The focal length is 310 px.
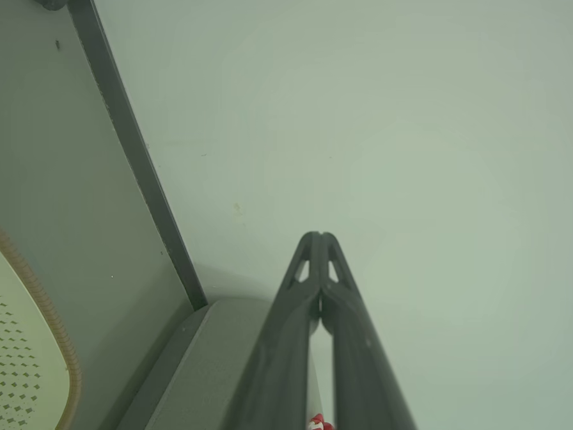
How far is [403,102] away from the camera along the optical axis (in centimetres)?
55.0

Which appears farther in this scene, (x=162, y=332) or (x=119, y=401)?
(x=162, y=332)

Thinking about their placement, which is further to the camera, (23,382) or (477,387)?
(477,387)

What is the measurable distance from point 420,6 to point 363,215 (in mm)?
384

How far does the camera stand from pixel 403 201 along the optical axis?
2.079ft

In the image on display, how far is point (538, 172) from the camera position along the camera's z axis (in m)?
0.54

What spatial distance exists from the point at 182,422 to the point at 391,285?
20.66 inches

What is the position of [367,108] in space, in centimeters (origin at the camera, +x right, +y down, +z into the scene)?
(15.0, -19.5, 56.9)

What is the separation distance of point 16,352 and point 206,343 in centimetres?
36.9

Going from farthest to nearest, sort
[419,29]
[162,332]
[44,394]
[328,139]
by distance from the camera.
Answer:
[162,332] > [328,139] > [419,29] > [44,394]

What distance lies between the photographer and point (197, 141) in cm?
66.9

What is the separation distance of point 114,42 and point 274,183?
395 millimetres

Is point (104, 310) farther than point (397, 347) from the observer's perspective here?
No

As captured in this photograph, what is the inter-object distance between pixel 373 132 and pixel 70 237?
57.8cm

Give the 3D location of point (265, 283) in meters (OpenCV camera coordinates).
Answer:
(-0.053, 0.181, 0.815)

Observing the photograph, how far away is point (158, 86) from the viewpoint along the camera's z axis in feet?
2.07

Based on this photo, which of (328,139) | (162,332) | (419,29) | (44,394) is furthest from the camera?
(162,332)

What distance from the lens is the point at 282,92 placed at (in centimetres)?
58.7

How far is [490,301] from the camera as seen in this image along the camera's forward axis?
0.69 meters

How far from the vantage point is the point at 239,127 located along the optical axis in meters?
0.64

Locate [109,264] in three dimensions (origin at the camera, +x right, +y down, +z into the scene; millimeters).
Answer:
(-355, 101, 650)

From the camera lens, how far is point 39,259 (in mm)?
513

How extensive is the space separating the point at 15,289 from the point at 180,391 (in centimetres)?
37.6
